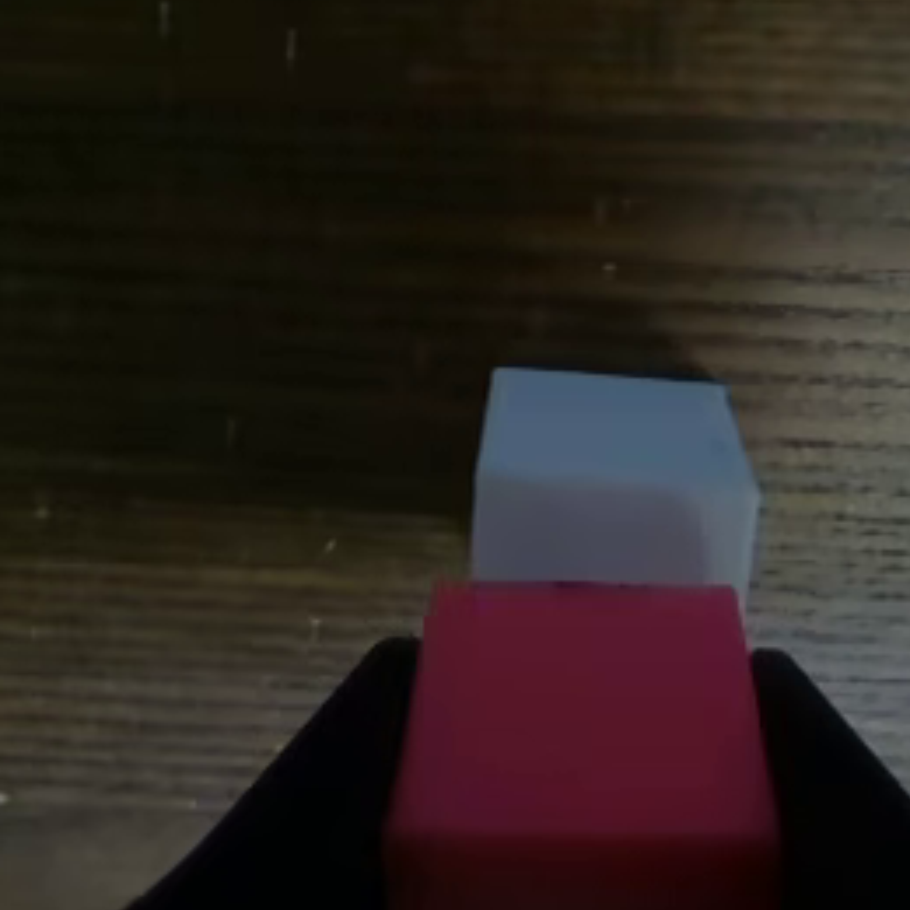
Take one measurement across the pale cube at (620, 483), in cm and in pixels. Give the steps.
True span ≈ 2.6 cm
Endpoints: (478, 470), (756, 496)
Apparent span = √((756 - 478)² + (496 - 470)²) = 279 px
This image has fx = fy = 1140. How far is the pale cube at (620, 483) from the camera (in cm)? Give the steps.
Distance from the camera = focal length · true span / apparent span = 1140 · 2.6 / 279 = 10.6 cm
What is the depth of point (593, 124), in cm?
11.9
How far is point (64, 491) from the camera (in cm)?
13.0
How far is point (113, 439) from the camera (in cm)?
12.8
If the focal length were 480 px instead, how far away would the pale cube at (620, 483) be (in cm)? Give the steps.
Distance from the camera = focal length · true span / apparent span = 480 · 2.6 / 279 = 4.5 cm
